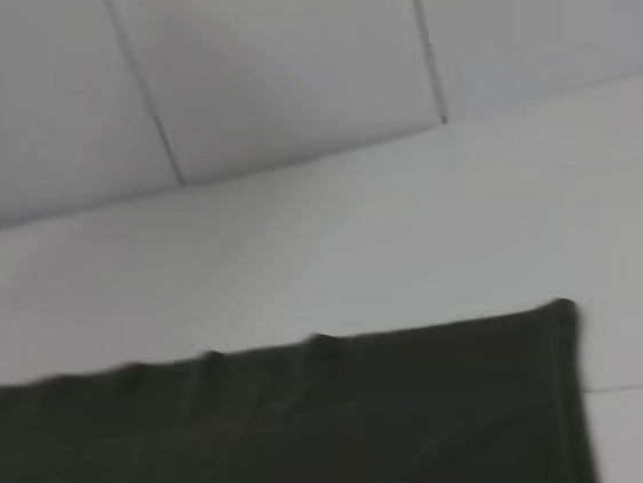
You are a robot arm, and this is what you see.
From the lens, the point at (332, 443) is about 14.3 in away.
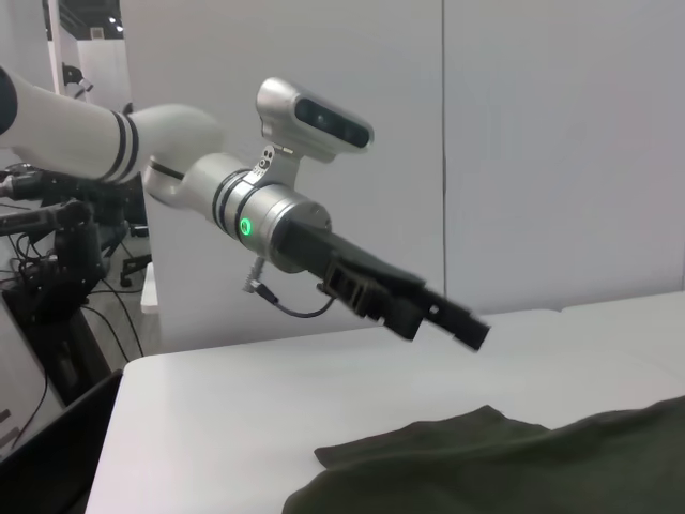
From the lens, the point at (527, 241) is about 37.3 in away.
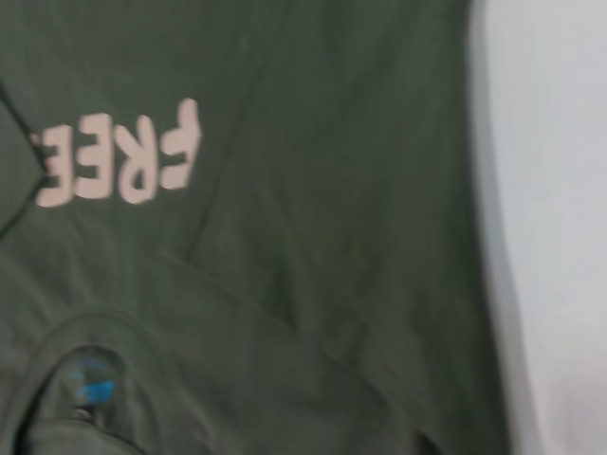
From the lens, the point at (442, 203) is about 9.5 in away.
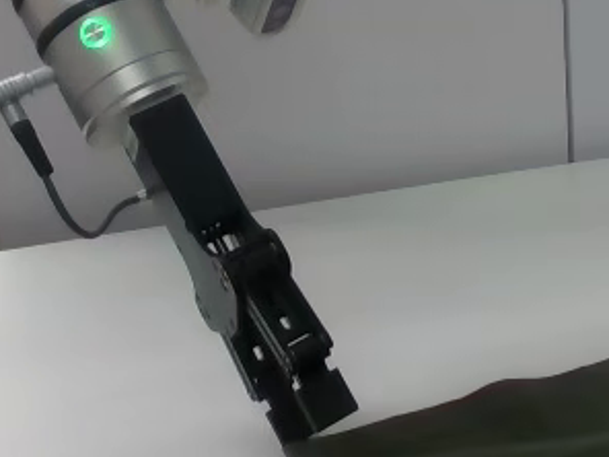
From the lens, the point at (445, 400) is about 22.6 in away.
